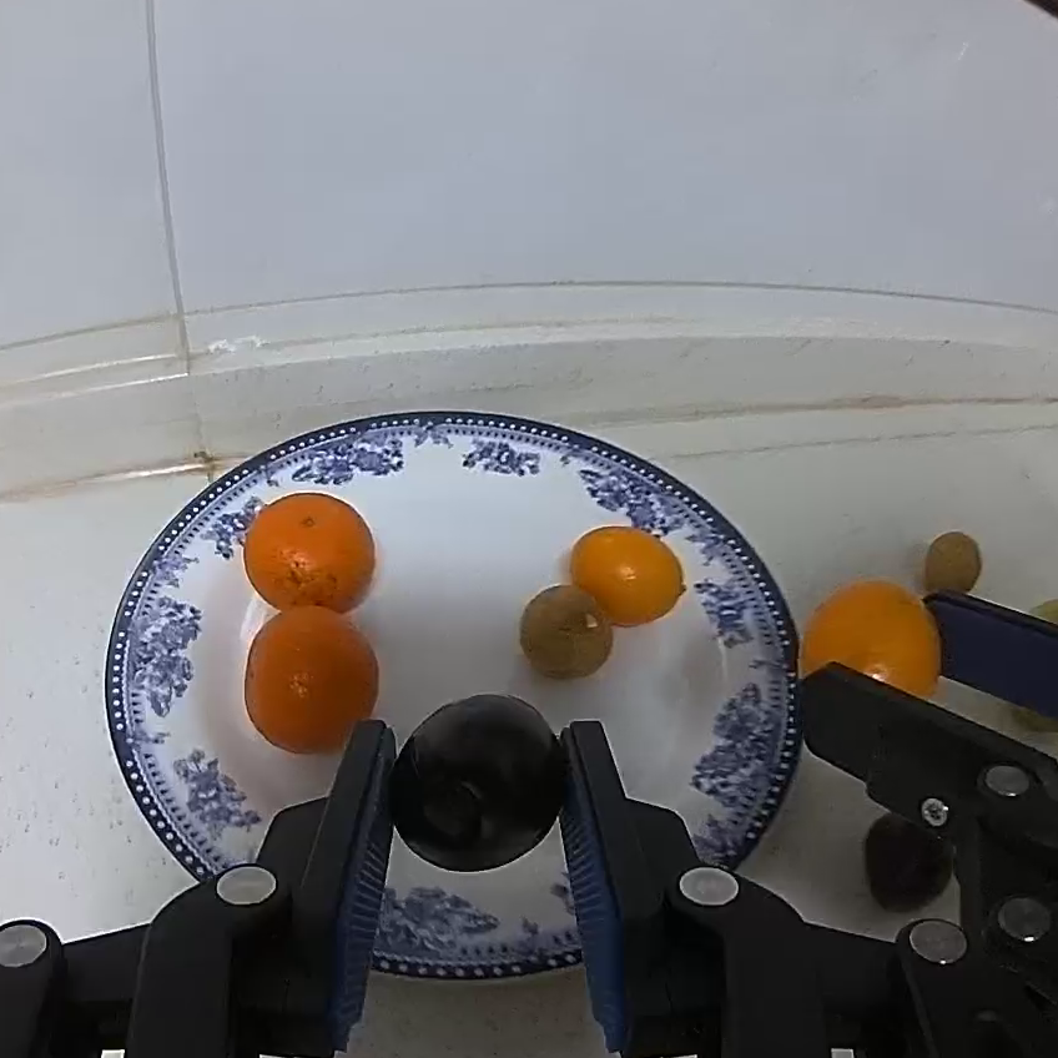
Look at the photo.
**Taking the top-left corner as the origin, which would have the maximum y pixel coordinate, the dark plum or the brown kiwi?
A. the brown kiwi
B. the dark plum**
B

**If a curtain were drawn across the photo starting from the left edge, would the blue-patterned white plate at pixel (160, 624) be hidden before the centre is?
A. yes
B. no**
A

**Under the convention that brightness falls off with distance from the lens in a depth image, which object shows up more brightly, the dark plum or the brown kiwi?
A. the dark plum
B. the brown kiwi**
A

